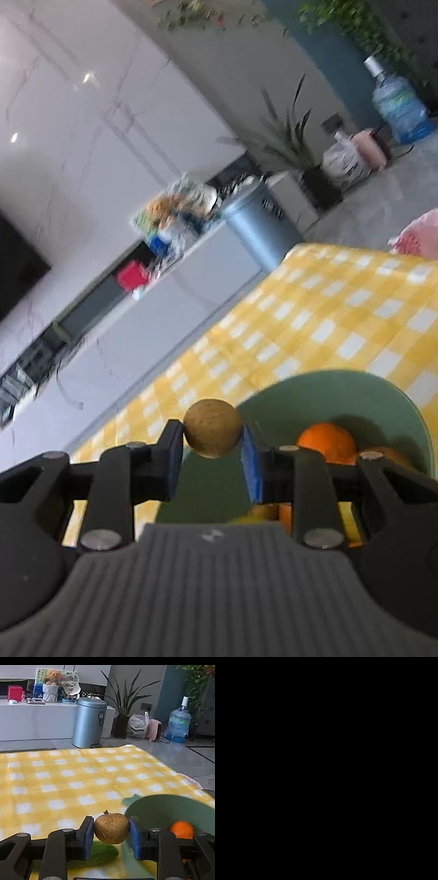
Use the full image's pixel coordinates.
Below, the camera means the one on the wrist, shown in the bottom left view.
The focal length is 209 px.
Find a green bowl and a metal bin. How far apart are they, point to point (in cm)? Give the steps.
Green bowl: pixel (168, 807), depth ≈ 33.0 cm
Metal bin: pixel (89, 722), depth ≈ 158.0 cm
Offset in the image plane ≈ 52.6 cm
Depth offset = 158.0 − 33.0 = 125.0 cm
Total distance = √(offset in the image plane² + depth offset²) = √(52.6² + 125.0²) = 135.6 cm
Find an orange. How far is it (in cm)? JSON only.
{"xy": [181, 829], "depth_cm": 30.2}
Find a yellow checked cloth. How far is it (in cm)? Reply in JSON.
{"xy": [1, 795], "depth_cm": 35.5}
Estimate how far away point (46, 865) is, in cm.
7.0
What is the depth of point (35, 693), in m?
1.650
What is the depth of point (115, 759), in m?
0.605
